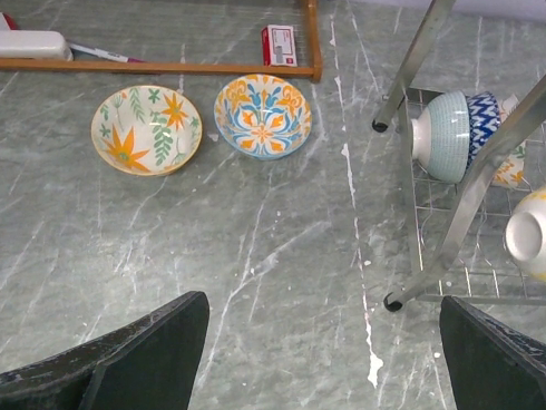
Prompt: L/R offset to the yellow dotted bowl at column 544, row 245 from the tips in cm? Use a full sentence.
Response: The arm's lateral step to align the jaws with the yellow dotted bowl at column 544, row 245 is 20.9cm to the right.

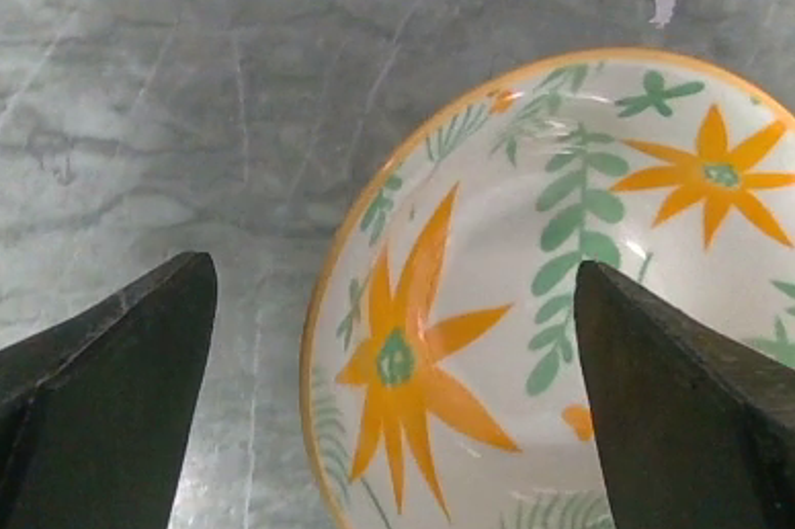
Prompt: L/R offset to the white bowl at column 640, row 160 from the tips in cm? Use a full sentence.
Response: The arm's lateral step to align the jaws with the white bowl at column 640, row 160 is 5.4cm to the right.

